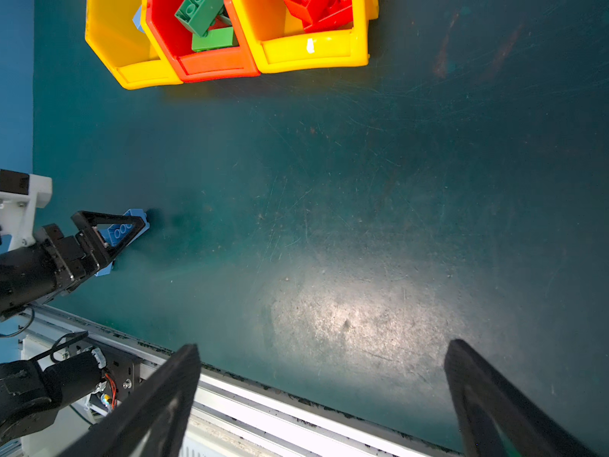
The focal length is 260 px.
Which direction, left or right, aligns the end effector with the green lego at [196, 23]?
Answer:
left
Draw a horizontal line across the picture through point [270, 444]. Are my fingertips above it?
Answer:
yes
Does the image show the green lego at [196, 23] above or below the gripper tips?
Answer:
above
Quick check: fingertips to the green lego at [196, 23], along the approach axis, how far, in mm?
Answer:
roughly 287 mm
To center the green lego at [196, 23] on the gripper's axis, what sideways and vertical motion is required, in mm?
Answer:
left 126 mm / up 137 mm
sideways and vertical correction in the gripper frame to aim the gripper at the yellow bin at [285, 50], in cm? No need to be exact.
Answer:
left 2 cm / up 11 cm
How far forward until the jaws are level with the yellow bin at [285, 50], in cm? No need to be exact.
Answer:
roughly 23 cm
